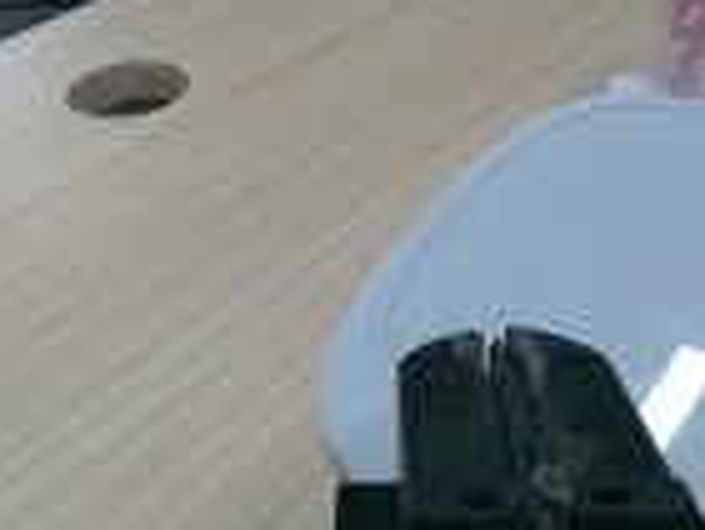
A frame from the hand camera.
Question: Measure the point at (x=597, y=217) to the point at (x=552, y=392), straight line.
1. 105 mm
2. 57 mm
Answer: 2

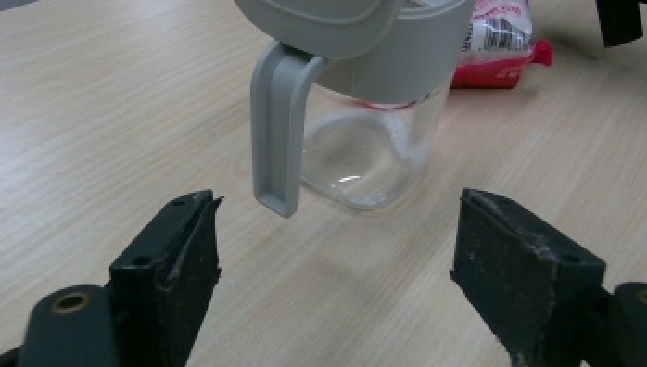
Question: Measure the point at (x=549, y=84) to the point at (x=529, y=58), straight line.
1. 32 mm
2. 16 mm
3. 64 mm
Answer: 3

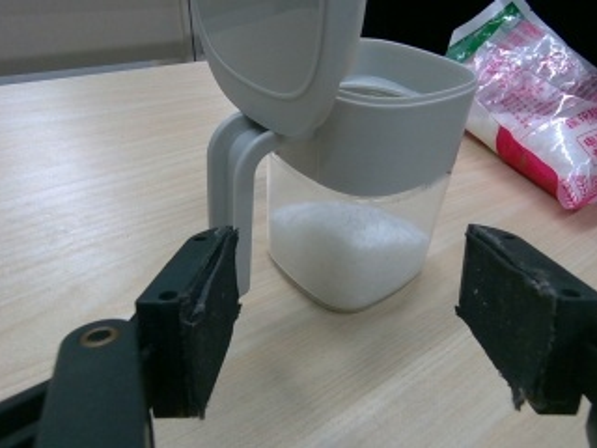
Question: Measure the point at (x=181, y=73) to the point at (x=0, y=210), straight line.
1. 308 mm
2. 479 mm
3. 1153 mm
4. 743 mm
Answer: 1

